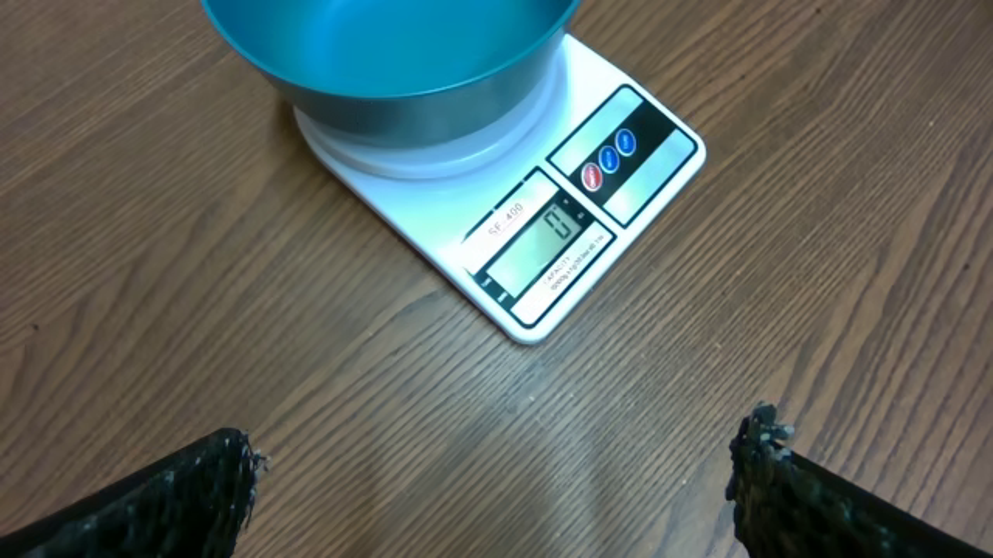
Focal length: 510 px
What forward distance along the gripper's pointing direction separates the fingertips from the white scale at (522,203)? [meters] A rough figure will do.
About 0.18 meters.

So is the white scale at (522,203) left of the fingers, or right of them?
Pretty sure it's right.

